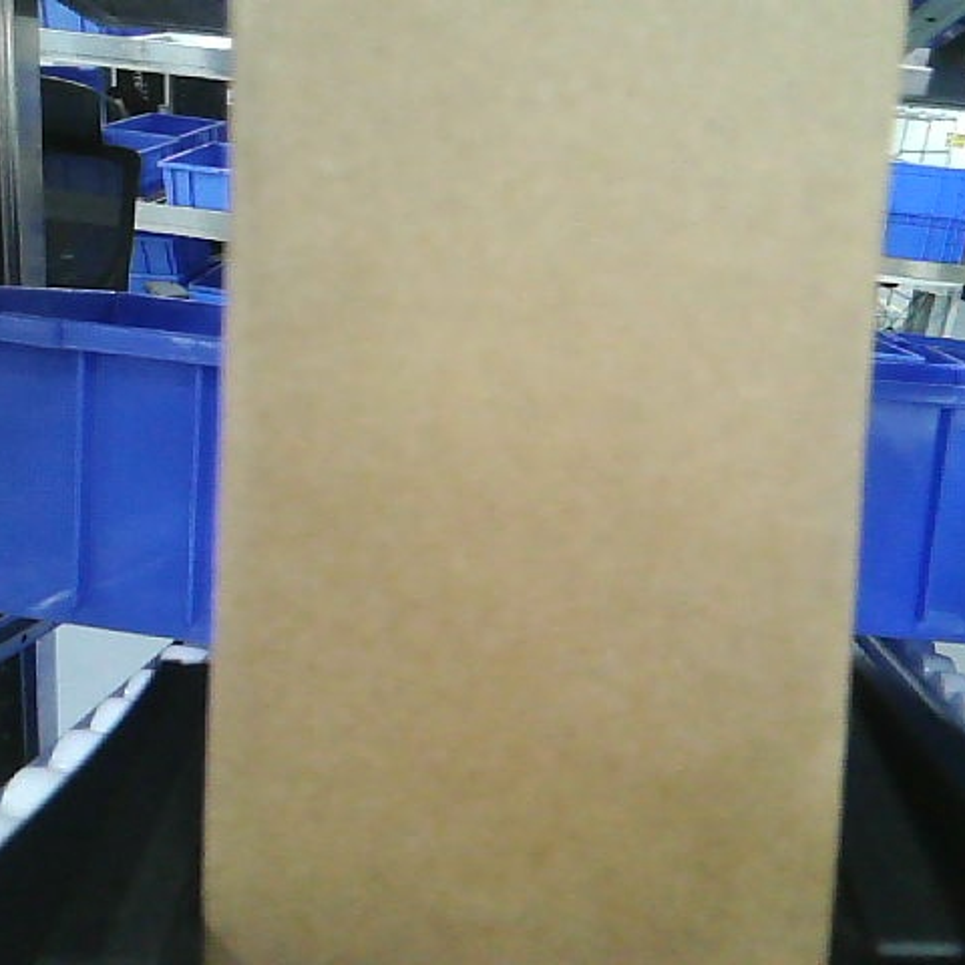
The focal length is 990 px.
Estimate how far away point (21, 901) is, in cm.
6.7
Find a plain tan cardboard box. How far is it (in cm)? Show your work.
Position in the image: (555, 252)
Opposite edges: (226, 470), (857, 492)
Size in the image = √((857 − 226)² + (492 − 470)²) = 631 px
Real size ≈ 5.0 cm
Distance from the camera = focal length × real size ÷ size in the image = 990 × 5.0 ÷ 631 = 7.8 cm
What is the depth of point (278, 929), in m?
0.08
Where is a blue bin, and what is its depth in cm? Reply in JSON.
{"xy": [37, 427], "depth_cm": 53.1}
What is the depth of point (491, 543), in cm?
7.6
